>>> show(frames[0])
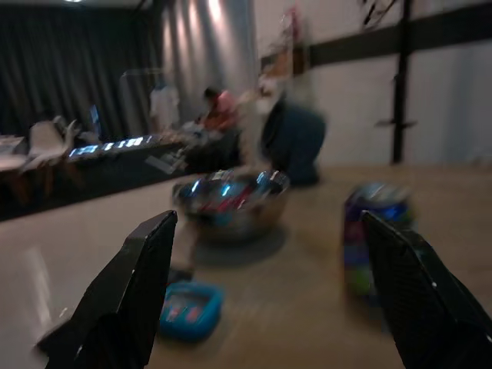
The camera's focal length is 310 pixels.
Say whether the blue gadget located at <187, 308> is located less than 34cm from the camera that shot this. yes
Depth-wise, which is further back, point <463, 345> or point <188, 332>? point <188, 332>
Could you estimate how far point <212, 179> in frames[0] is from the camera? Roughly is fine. roughly 50cm
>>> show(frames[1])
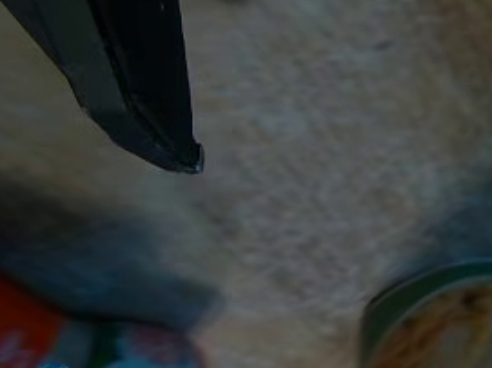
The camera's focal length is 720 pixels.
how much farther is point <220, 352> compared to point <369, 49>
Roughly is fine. roughly 8cm
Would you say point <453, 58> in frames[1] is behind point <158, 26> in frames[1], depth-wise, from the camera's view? yes
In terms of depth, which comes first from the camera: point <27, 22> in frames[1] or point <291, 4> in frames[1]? point <27, 22> in frames[1]
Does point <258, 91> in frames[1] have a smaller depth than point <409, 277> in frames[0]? no
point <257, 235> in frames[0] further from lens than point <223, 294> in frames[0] yes
